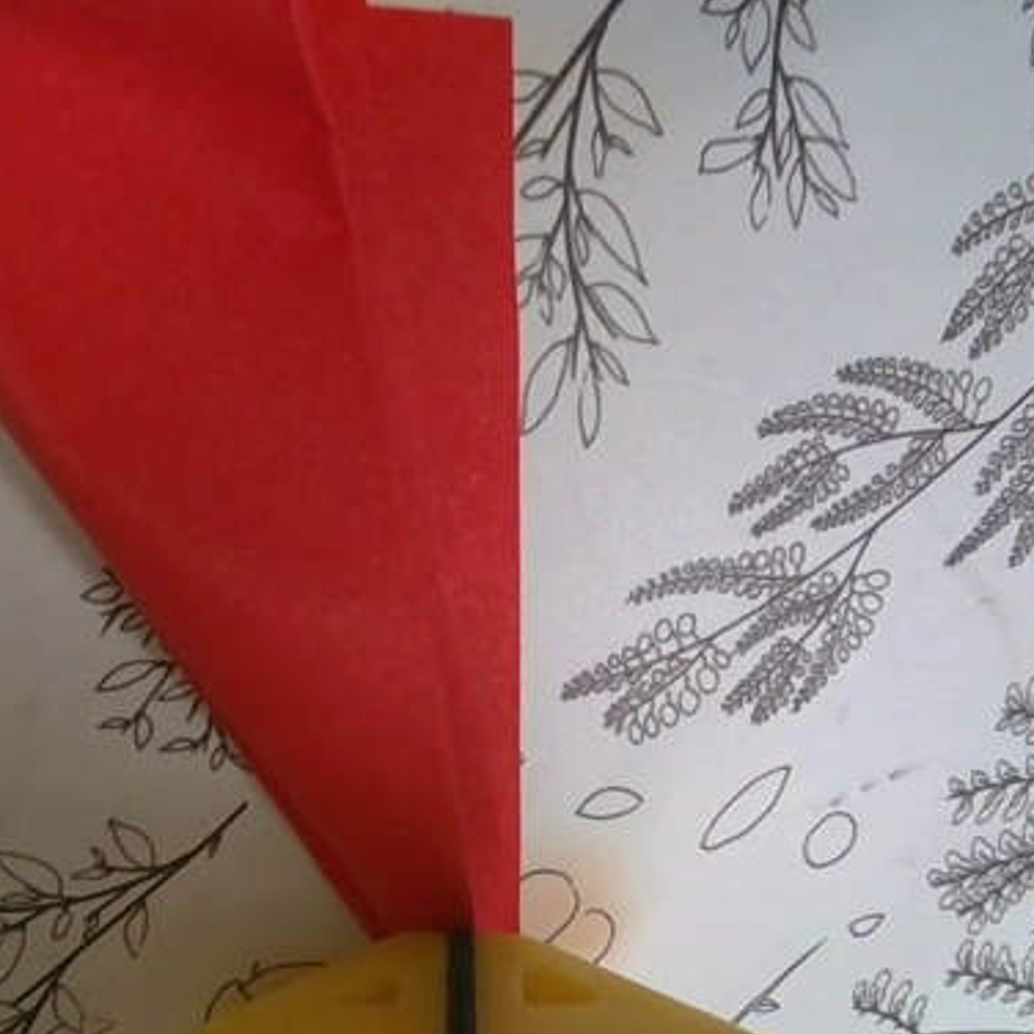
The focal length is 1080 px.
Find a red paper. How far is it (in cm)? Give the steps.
Position in the image: (196, 215)
Edge pixels: (33, 461), (507, 103)
Apparent size = √((507 - 33)² + (461 - 103)²) = 594 px
Physical size ≈ 4.5 cm
Depth = focal length × physical size / apparent size = 1080 × 4.5 / 594 = 8.2 cm
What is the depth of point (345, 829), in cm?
9.0
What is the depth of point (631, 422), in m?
0.091
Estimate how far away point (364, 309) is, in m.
0.081
